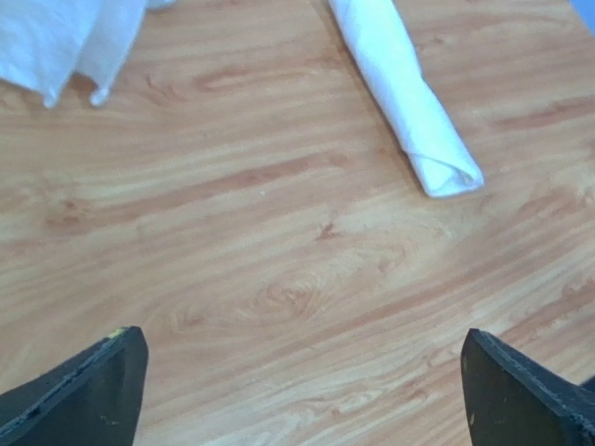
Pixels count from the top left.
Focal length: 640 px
**Give the depth of the rolled napkin at pixel (403, 86) relative to the camera.**
~57.6 centimeters

**What distance is the surface at (459, 432) from the camera at?**
~47.3 centimeters

**Which would the camera see as farther away: the surface at (419, 315) or the surface at (565, 237)?**
the surface at (565, 237)

**How far away does the surface at (192, 312) sit from the point where this was shot?**
~44.0 centimeters

**Tell me the distance from the viewpoint to the surface at (401, 72).**
~58.0 centimeters

